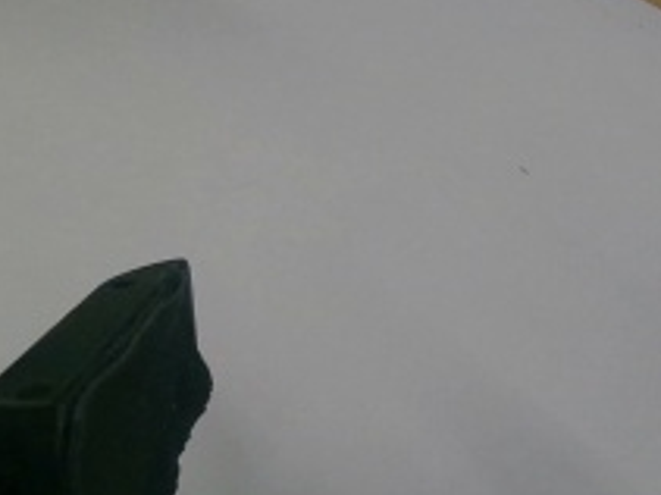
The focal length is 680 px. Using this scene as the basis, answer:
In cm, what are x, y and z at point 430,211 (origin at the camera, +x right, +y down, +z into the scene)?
(3.4, -1.2, 22.6)

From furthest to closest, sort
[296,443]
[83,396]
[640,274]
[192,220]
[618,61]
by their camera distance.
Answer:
[618,61]
[640,274]
[192,220]
[296,443]
[83,396]

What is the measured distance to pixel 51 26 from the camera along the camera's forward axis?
260 mm

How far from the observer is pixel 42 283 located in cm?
17.7

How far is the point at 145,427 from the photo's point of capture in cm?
7.9

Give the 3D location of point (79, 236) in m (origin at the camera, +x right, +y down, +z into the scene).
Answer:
(-0.067, -0.003, 0.190)

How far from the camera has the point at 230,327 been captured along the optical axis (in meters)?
0.178

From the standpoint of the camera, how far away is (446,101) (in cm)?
27.8

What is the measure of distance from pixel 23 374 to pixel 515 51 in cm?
30.2

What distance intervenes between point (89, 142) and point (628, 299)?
0.178 meters

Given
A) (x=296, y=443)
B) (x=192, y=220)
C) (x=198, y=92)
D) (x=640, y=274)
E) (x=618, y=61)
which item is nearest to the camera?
(x=296, y=443)

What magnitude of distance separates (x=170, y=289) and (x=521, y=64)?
0.884 ft

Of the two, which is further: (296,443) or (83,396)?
(296,443)

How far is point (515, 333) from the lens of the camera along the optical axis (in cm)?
19.4

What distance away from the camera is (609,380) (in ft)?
0.615

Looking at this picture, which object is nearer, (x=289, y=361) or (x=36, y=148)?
(x=289, y=361)

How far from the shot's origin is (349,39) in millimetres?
299

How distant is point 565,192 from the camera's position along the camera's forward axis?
9.80 inches

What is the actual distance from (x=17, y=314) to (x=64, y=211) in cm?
3.7

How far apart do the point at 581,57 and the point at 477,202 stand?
14.9cm

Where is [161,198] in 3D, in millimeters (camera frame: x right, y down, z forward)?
(-49, -14, 206)

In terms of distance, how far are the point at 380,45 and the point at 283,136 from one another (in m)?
0.089
